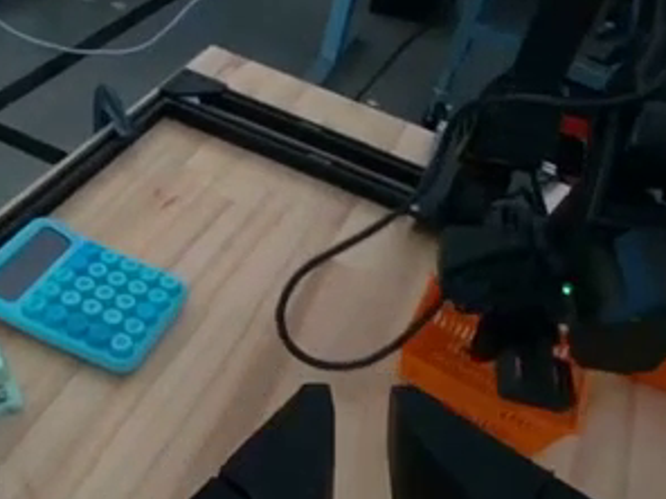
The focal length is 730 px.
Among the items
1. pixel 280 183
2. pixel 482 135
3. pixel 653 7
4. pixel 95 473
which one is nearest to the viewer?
pixel 653 7

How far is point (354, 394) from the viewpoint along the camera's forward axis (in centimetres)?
61.1

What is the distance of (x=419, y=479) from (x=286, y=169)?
2.478 feet

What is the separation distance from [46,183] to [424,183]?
0.388 meters

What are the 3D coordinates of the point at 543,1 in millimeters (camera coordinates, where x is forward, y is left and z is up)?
(628, -174, 206)

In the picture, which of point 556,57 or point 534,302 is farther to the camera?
point 556,57

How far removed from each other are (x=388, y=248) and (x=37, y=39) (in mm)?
2218

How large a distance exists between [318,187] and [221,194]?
0.112m

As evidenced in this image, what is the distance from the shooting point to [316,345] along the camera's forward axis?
643mm

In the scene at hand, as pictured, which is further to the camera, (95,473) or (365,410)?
(365,410)

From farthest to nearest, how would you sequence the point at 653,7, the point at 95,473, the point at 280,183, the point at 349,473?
the point at 280,183 > the point at 349,473 > the point at 95,473 > the point at 653,7

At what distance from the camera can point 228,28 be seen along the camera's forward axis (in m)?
2.911

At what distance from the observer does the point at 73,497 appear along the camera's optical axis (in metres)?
0.486

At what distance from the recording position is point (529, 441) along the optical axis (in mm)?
597

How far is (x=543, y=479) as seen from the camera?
0.075 meters

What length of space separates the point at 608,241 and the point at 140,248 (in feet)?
1.383

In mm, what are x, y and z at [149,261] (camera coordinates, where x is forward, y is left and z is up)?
(671, 171, -12)

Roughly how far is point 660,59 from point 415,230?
386mm

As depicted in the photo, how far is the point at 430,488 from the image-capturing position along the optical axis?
0.082m

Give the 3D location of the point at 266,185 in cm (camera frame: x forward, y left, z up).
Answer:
(79.9, 7.3, 6.9)

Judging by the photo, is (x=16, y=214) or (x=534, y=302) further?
(x=16, y=214)

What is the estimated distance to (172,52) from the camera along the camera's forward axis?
8.810 ft

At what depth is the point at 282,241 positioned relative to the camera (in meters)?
0.735
